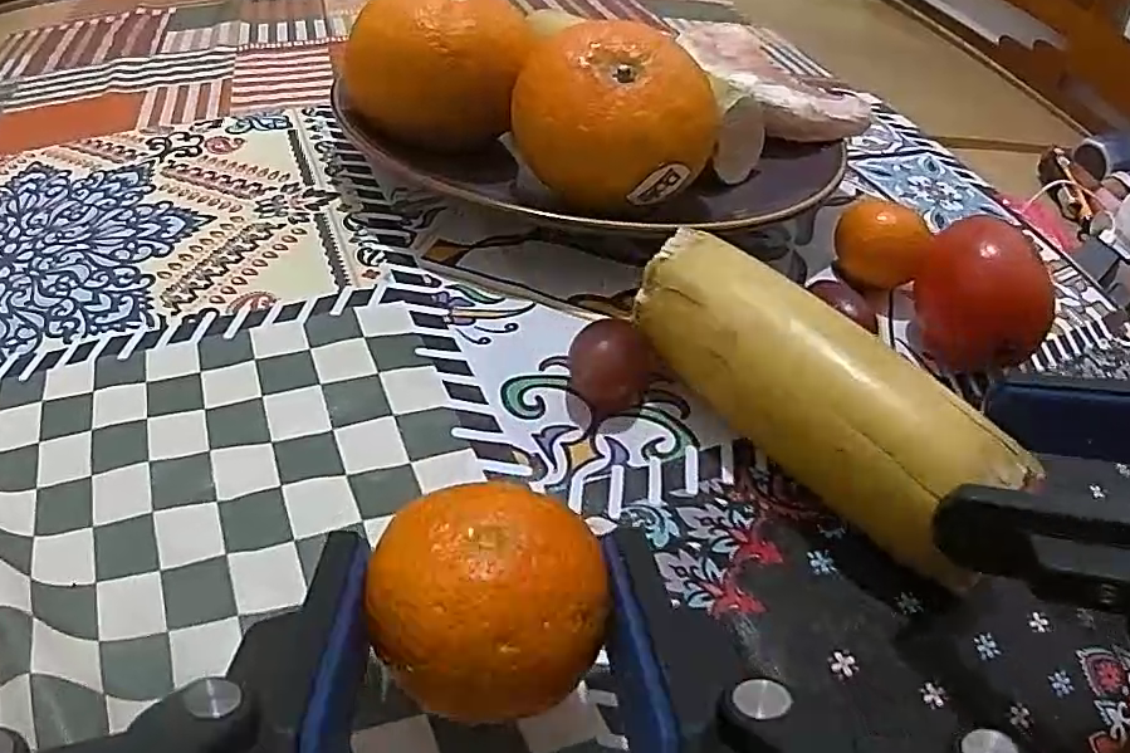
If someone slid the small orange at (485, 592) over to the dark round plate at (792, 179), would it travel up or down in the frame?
Up
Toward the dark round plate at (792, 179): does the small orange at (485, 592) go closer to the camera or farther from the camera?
Farther
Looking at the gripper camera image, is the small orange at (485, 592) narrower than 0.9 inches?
No
